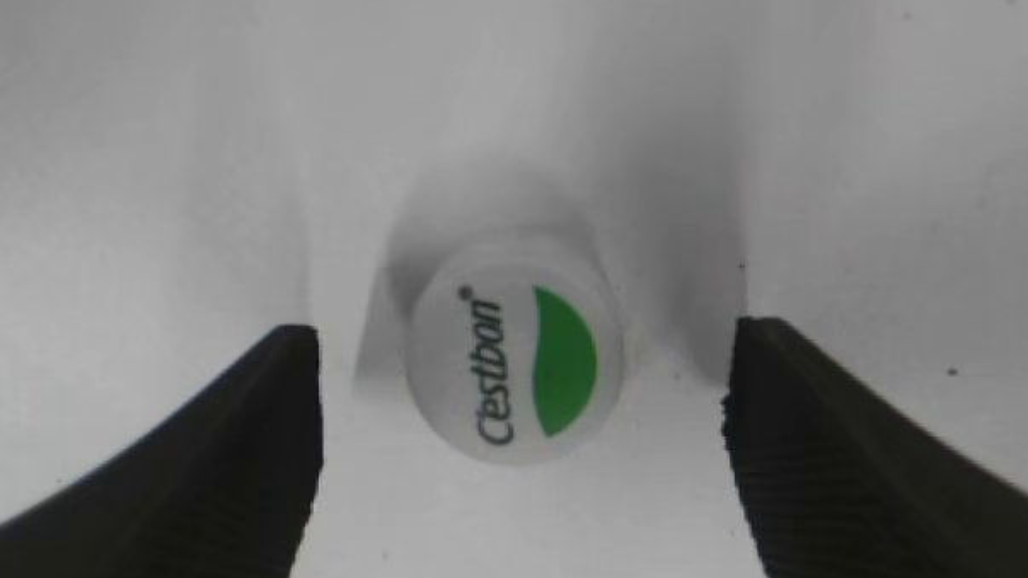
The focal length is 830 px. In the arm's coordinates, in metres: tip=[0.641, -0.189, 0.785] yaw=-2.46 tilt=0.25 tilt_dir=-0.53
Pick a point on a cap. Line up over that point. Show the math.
Cap: at (517, 365)
Where the gripper would land: (528, 384)
Offset right in the picture: about 0.000 m
Offset up in the picture: about 0.008 m
Picture right, in the arm's axes = (cos(yaw), sin(yaw)) = (cos(-2.46), sin(-2.46)) = (-0.777, -0.630)
Picture up, in the arm's axes = (-sin(yaw), cos(yaw)) = (0.630, -0.777)
Move = offset right * picture right + offset up * picture up = 0.000 * (-0.777, -0.630) + 0.008 * (0.630, -0.777) = (0.005, -0.006) m
New position = tip + move = (0.641, -0.189) + (0.005, -0.006) = (0.646, -0.195) m
Length of the move = sqrt(0.005^2 + (-0.006)^2) = 0.008 m
Lined up before the move (within 0.02 m)? 0.008 < 0.02, so yes
